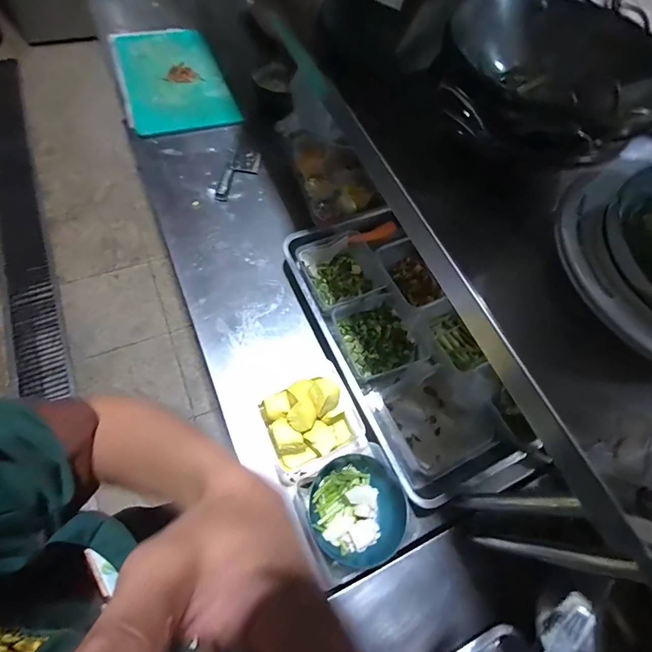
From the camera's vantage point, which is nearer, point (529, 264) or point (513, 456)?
point (529, 264)

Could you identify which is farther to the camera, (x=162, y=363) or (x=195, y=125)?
(x=162, y=363)

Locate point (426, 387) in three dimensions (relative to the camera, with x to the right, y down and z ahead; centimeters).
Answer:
(20.8, 12.7, 74.9)

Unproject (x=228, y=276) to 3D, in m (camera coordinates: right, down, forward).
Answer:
(-0.217, -0.109, 0.803)

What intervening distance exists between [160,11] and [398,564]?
2.036 m

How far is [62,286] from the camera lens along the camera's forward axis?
1.636 metres

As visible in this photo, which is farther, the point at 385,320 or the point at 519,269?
the point at 385,320

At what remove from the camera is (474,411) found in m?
0.693

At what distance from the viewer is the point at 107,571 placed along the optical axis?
264mm

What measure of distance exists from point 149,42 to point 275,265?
860 millimetres

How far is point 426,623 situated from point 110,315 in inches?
62.77

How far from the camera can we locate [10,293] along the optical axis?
5.225 ft

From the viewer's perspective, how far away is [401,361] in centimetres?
72.4

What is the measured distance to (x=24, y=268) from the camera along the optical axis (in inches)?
65.34

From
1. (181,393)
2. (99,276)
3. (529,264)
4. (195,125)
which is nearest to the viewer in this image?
(529,264)

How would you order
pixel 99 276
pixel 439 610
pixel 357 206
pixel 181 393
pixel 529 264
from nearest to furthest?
pixel 529 264
pixel 439 610
pixel 357 206
pixel 181 393
pixel 99 276

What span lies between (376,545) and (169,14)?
2.024m

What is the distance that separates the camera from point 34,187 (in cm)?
180.7

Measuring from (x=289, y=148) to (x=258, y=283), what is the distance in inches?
17.12

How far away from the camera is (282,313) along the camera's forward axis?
0.778 metres

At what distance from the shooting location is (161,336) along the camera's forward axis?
1.586 meters

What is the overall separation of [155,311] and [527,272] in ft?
5.097

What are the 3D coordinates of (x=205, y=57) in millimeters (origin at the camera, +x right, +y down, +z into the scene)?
(-376, -841, 1129)
